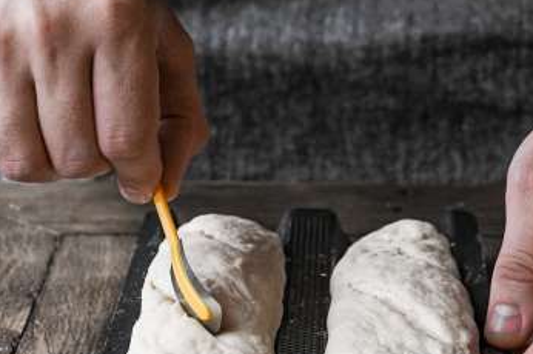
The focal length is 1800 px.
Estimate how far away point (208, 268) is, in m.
0.791
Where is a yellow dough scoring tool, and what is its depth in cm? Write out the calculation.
Location: (187, 274)
Edges: (154, 191), (214, 334)
Size in the image = √((214 - 154)² + (334 - 191)²) = 155 px
Real size ≈ 6.6 cm
Depth = focal length × real size / size in the image = 1800 × 6.6 / 155 = 76.6 cm
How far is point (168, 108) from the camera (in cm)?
78.4
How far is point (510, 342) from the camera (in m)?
0.753
